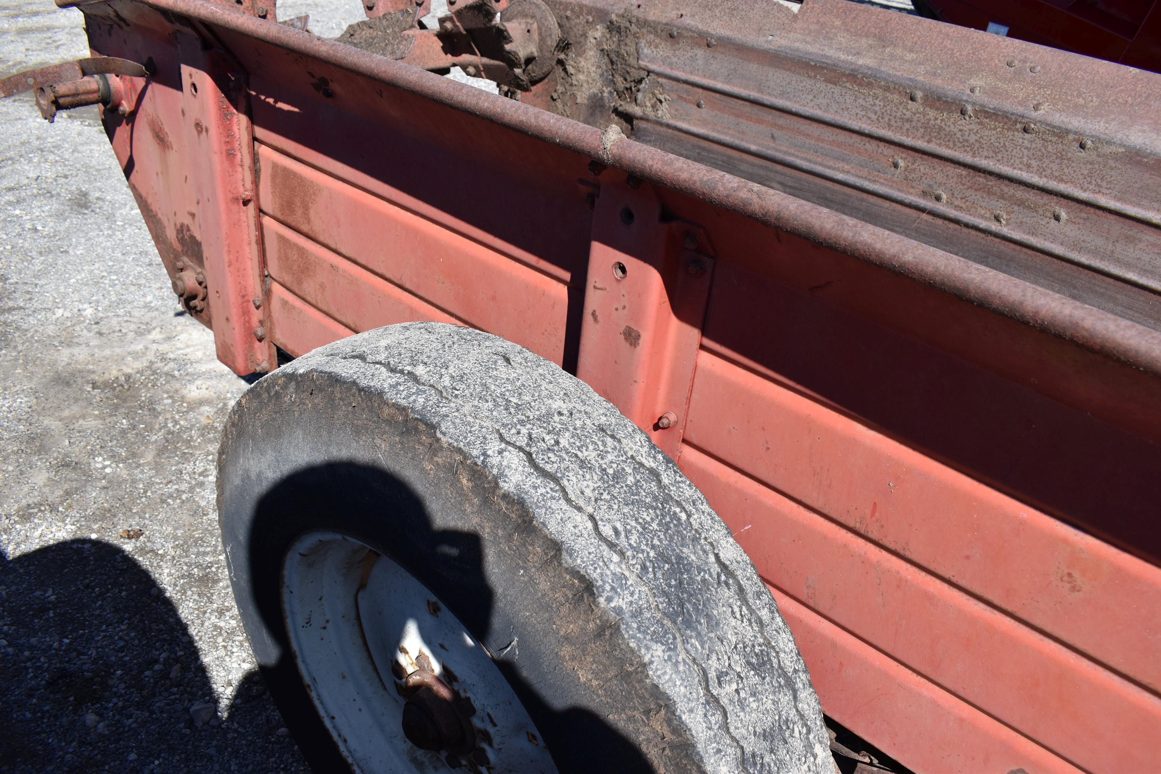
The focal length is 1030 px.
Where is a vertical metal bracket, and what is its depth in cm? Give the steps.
Position in the image: (225, 202)
Edge pixels: (197, 40), (246, 372)
Span in the image = sqrt((246 - 197)**2 + (372 - 40)**2) = 336 px
Real span ~ 48.0 cm
Depth = focal length * real span / span in the image = 1030 * 48.0 / 336 = 147.1 cm
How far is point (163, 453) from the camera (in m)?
1.846
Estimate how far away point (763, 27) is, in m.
1.533
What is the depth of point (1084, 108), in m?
1.305
